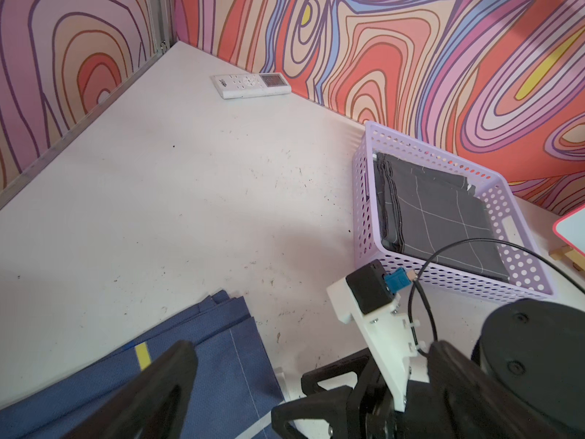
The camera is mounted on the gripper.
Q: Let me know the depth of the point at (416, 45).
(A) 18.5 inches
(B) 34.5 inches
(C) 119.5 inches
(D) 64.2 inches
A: (A) 18.5 inches
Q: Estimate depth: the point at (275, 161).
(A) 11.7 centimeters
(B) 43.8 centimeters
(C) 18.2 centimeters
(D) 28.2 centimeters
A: (B) 43.8 centimeters
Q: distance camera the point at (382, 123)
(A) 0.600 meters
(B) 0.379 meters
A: (A) 0.600 meters
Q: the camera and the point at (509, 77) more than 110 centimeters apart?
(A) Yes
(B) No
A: (B) No
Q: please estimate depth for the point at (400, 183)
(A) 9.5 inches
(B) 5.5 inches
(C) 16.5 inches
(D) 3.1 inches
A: (C) 16.5 inches
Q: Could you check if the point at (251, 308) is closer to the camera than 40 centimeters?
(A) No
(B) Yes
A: (B) Yes
